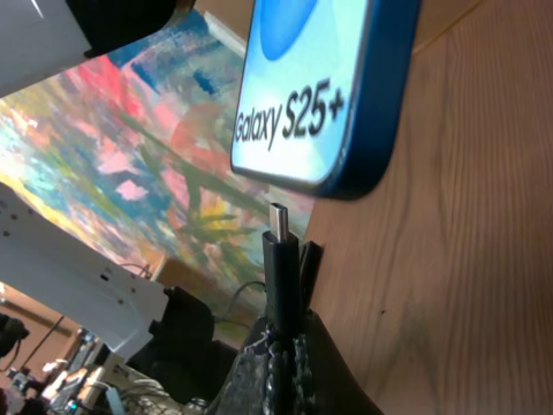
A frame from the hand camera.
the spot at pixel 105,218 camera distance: 1535 mm
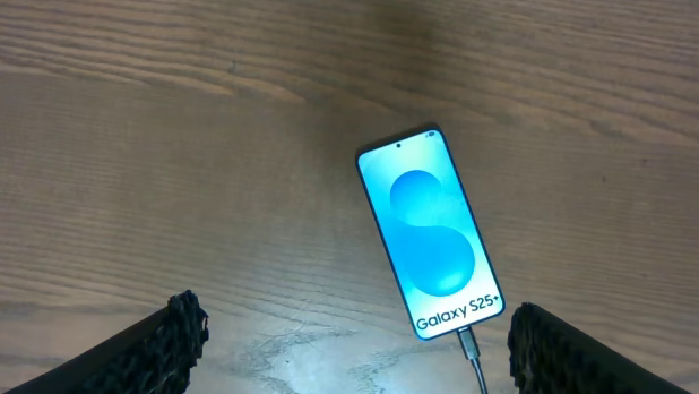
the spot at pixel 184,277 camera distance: 300 mm
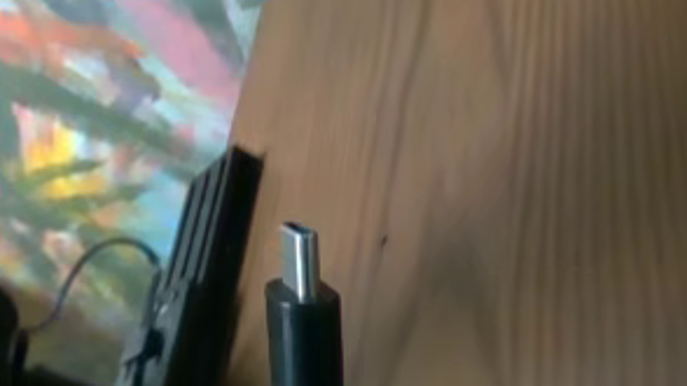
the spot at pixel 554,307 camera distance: 240 mm
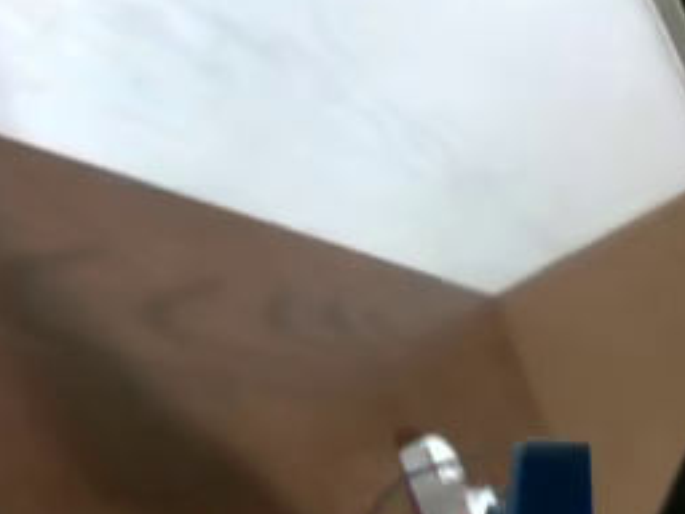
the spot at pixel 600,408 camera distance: 1071 mm
